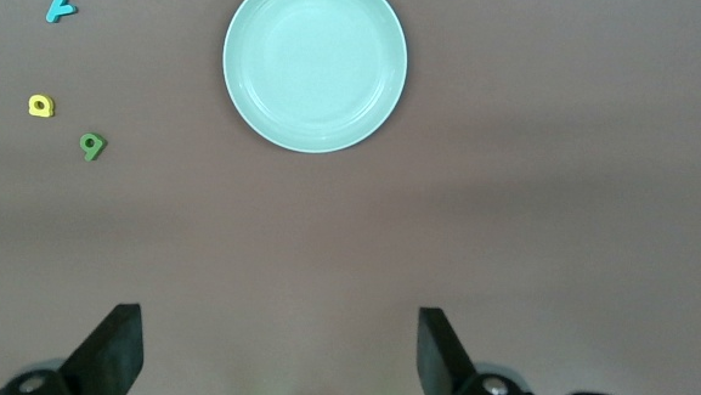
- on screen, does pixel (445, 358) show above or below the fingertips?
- below
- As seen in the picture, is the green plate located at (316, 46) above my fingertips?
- yes
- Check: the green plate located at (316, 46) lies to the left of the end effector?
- no
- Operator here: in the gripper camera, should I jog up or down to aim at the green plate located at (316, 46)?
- up
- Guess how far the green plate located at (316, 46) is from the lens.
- 52.5 cm
